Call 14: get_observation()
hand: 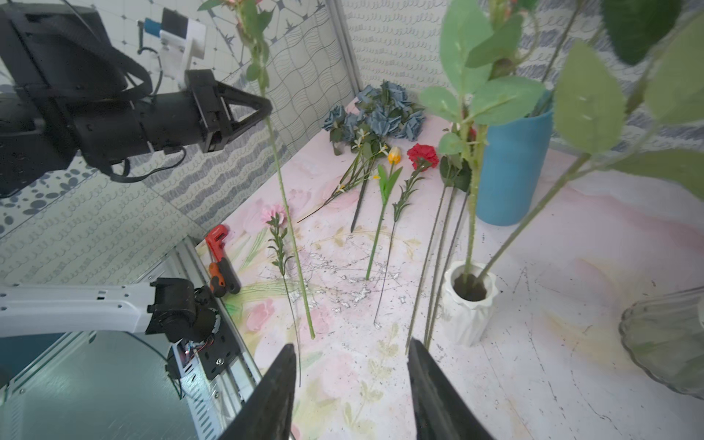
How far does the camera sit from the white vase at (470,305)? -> It's about 250 millimetres away.
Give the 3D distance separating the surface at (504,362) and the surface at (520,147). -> roughly 288 millimetres
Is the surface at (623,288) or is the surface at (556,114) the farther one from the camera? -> The surface at (623,288) is the farther one.
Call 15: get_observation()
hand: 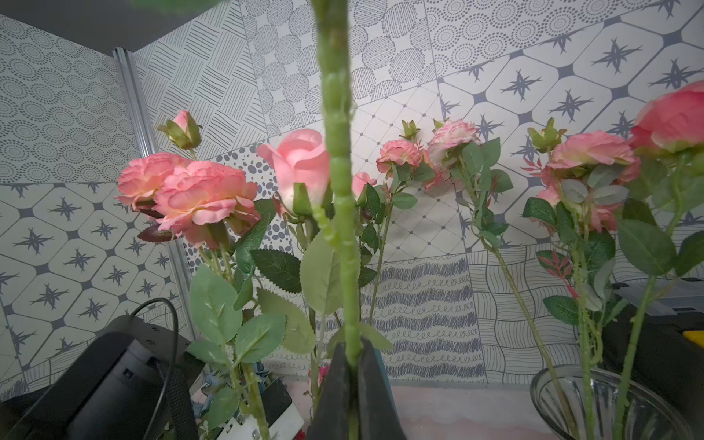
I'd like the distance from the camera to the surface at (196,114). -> That's 687 millimetres.
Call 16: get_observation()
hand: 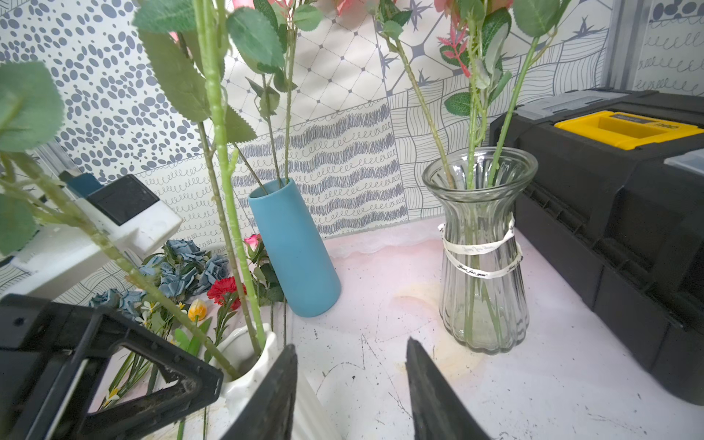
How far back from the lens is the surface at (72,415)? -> Estimated at 108 millimetres.
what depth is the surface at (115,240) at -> About 151 millimetres from the camera.
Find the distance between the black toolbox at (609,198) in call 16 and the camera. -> Roughly 238 millimetres.
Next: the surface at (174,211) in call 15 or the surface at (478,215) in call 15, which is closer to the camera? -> Looks like the surface at (174,211) in call 15.
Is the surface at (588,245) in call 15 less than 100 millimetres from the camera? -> no
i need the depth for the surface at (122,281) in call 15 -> 632 millimetres from the camera.
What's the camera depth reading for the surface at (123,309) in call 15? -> Depth: 625 millimetres.
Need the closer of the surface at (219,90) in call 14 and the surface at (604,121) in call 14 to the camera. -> The nearer one is the surface at (604,121) in call 14.
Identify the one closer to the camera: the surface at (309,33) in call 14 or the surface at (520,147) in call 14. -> The surface at (520,147) in call 14, I think.
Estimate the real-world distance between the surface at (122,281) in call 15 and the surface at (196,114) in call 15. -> I'd say 454 millimetres.
